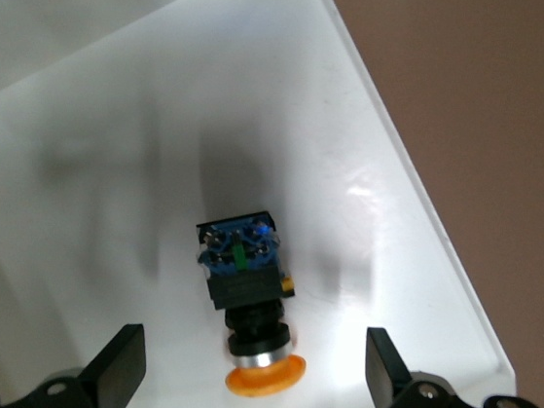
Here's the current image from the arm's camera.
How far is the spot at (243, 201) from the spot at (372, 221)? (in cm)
6.8 centimetres
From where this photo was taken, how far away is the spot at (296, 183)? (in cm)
19.7 centimetres
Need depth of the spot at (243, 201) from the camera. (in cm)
19.8 centimetres
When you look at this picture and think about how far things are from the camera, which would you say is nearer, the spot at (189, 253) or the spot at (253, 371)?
the spot at (253, 371)
